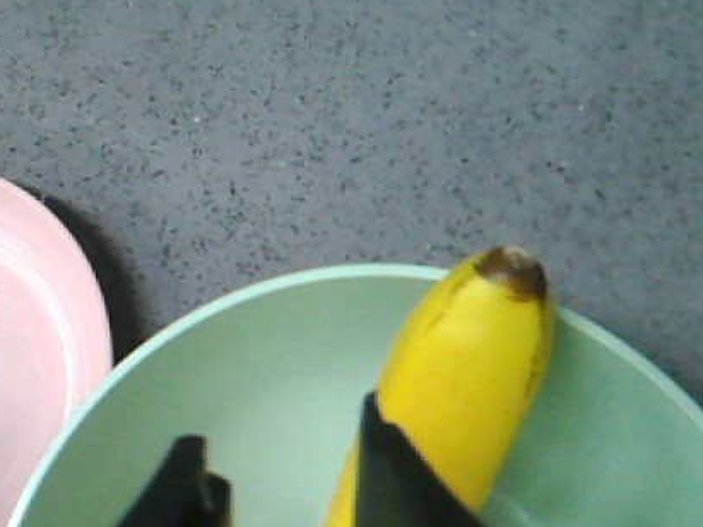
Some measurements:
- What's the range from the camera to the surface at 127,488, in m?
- 0.247 m
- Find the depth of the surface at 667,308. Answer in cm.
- 32.1 cm
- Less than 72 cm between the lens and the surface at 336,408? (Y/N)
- Y
